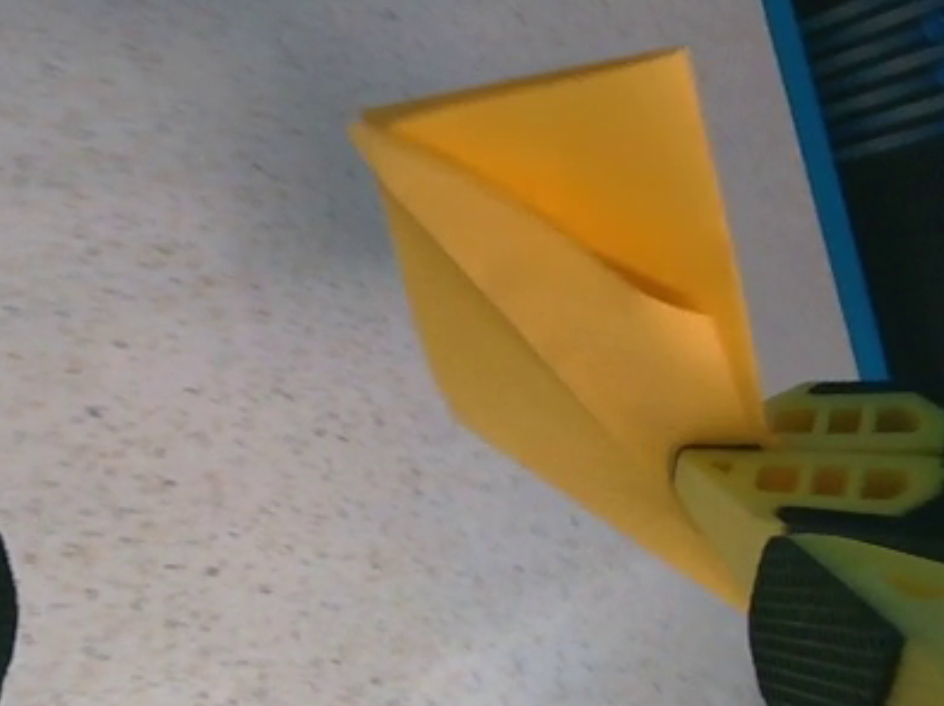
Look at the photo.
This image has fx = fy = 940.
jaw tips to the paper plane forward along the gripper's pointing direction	138 millimetres
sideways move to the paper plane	44 millimetres right
